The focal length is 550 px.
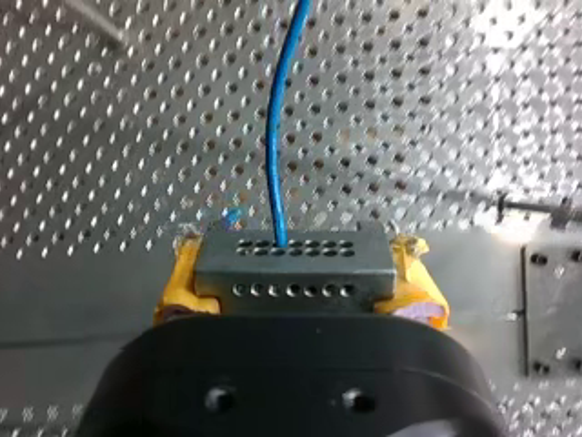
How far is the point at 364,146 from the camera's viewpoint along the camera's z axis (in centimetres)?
42.3

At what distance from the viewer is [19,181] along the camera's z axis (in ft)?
1.38

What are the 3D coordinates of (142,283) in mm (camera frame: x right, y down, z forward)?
(-114, 50, 421)

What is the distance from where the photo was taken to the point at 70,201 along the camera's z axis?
42.0 centimetres

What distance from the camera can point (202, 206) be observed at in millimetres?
416

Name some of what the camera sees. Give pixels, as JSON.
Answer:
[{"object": "blue cable", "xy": [275, 137]}, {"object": "connector", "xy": [291, 268]}]

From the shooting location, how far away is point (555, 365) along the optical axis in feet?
1.40

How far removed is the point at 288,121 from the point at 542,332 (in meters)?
0.26

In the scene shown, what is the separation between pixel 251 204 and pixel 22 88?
0.19 metres

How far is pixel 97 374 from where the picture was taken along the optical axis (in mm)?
426

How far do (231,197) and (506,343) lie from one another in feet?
0.80

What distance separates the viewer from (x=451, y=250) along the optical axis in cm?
42.7

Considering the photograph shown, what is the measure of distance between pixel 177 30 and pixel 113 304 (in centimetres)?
21.2

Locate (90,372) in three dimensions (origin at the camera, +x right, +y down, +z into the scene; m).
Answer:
(-0.156, 0.120, 0.427)

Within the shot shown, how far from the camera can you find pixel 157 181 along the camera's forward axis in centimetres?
41.8
